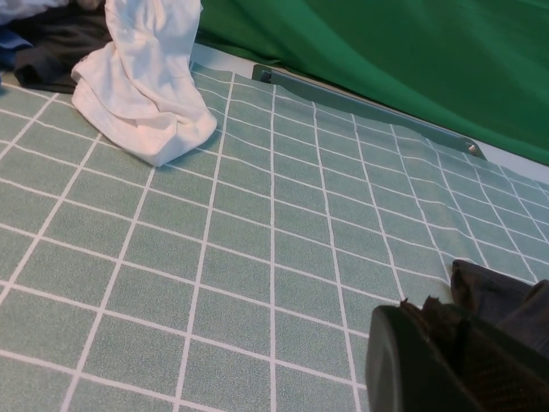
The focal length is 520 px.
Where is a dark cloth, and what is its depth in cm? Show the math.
Location: (66, 32)
Endpoints: (16, 54), (106, 43)
Apparent size = √((106 - 16)² + (54 - 43)²) = 91 px
True size ≈ 7.6 cm
Distance from the camera = focal length × true size / apparent size = 520 × 7.6 / 91 = 43.4 cm
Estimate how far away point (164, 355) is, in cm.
27.1
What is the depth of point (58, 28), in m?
0.45
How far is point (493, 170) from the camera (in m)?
0.61
